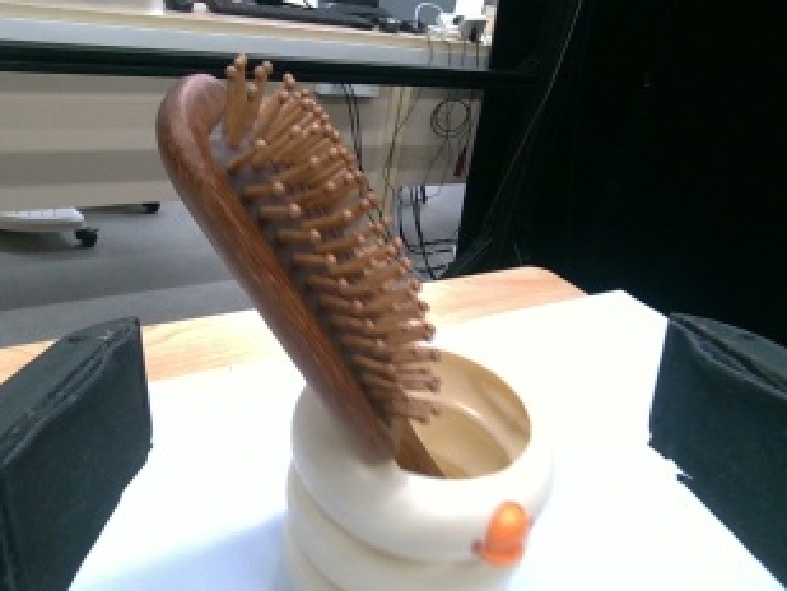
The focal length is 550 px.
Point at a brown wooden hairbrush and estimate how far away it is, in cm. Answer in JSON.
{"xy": [268, 179], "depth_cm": 13.5}
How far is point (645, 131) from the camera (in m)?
1.310
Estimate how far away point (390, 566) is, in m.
0.194
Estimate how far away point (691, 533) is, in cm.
29.9
